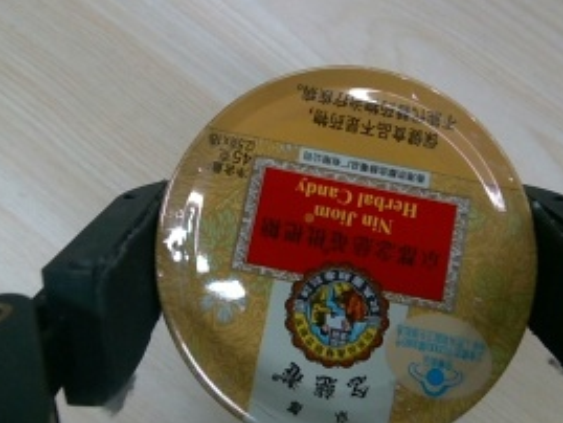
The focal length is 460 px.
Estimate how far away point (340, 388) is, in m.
0.067
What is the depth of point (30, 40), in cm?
17.7
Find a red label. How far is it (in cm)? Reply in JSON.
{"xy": [327, 220], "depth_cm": 6.9}
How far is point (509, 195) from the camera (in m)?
0.072
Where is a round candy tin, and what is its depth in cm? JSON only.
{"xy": [346, 260], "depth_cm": 6.9}
